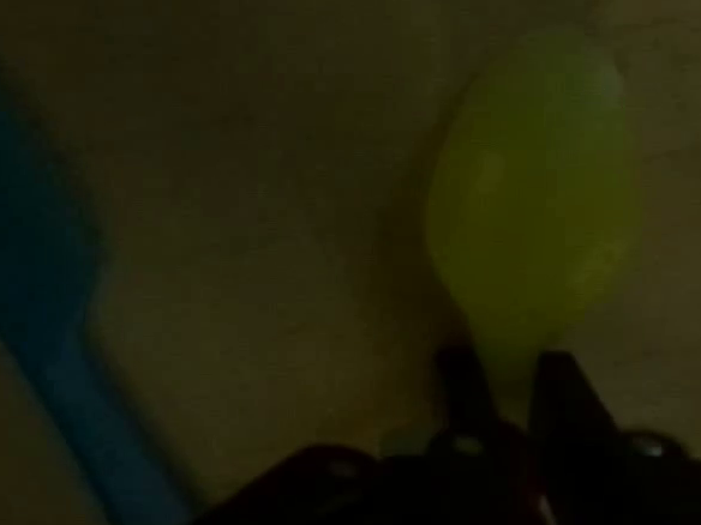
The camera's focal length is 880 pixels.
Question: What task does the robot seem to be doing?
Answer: Picking up or placing a utensil

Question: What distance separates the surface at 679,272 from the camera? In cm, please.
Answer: 16.8 cm.

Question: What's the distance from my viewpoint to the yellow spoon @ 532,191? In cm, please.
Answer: 14.1 cm.

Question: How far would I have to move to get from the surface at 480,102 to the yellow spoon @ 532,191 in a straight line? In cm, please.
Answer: 1.6 cm.

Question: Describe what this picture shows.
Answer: In a very dark view, dark gripper jaws are around the narrow end of a yellow-green spoon-shaped object on a brownish surface, with a blue utensil-like object at the left.

